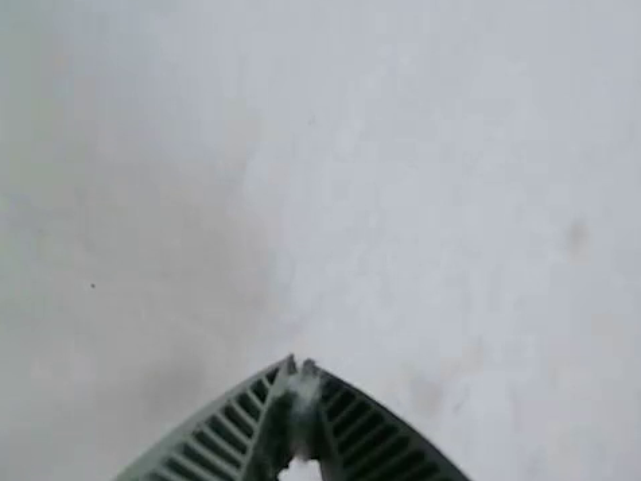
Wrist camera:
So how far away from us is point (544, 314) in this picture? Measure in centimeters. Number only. 15.3
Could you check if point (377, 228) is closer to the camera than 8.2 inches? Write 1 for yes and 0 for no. 1
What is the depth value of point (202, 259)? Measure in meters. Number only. 0.152
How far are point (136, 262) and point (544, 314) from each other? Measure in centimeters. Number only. 10.3
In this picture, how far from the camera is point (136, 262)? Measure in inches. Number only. 5.9
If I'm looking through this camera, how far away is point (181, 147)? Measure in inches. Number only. 6.1
